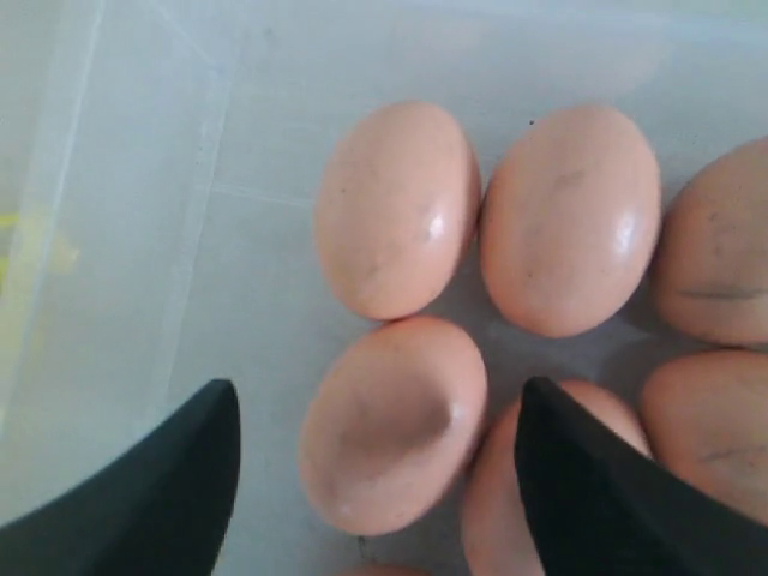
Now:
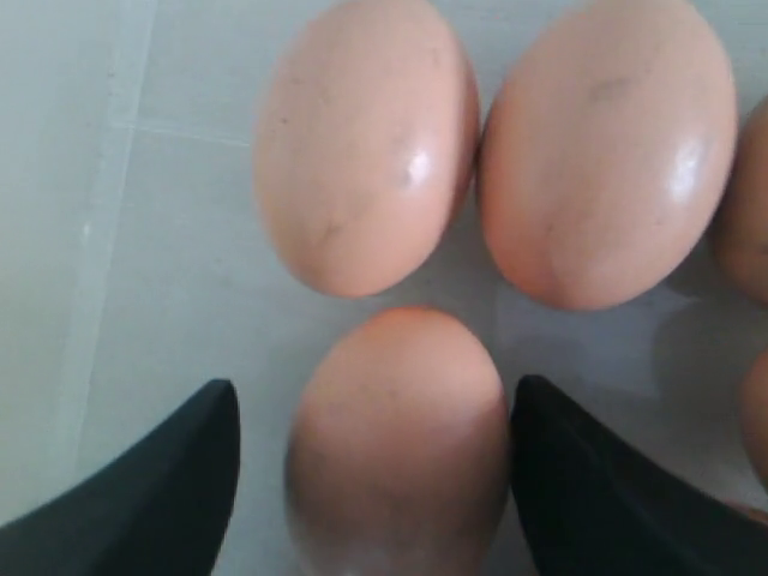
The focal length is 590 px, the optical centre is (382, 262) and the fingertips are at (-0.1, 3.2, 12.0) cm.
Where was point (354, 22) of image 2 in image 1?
[394, 121]
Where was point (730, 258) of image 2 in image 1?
[662, 300]
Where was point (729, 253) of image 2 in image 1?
[662, 296]
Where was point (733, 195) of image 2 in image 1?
[665, 254]
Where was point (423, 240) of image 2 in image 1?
[437, 280]
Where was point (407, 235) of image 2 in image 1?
[426, 276]
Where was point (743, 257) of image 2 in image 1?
[670, 299]
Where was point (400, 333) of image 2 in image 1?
[416, 336]
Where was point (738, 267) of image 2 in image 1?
[667, 306]
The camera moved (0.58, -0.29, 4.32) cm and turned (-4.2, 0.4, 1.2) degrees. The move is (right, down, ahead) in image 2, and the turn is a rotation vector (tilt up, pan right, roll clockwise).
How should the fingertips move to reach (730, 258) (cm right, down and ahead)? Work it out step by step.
In image 1: (662, 300)
Lens distortion: small
With the camera's turn undone = (662, 300) rotated by (4.2, -0.4, -1.2) degrees = (657, 251)
Shift in x = 657 - 730 = -73 px
Pixels from centre = 657 - 382 = 275 px
Depth = (focal length · move right - pixels from centre · move ahead) / shift = (590 · 0.58 - 275 · 4.32) / (-73) = (342.2 - 1188) / (-73) = -845.8 / (-73) = 11.6 cm
Right of the camera = (x - centre x) · depth / focal length = (730 - 382) · 11.6 / 590 = 6.8 cm
Down from the camera = (y - centre y) · depth / focal length = (258 - 262) · 11.6 / 590 = -0.1 cm
Offset = (right, down, depth) - fingertips = (6.8, -0.1, 11.6) - (-0.1, 3.2, 12.0) = (6.9, -3.3, -0.4) cm
Between the fingers? no
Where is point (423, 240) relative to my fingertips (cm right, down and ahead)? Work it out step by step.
In image 1: (437, 280)
Lens distortion: small, but the shift is too small to rely on once the turn is undone
Estimated depth ≈ 10.4 cm
Right of the camera = (x - centre x) · depth / focal length = (423 - 382) · 10.4 / 590 = 0.7 cm
Down from the camera = (y - centre y) · depth / focal length = (240 - 262) · 10.4 / 590 = -0.4 cm
Offset = (right, down, depth) - fingertips = (0.7, -0.4, 10.4) - (-0.1, 3.2, 12.0) = (0.8, -3.6, -1.6) cm
Between the fingers? no
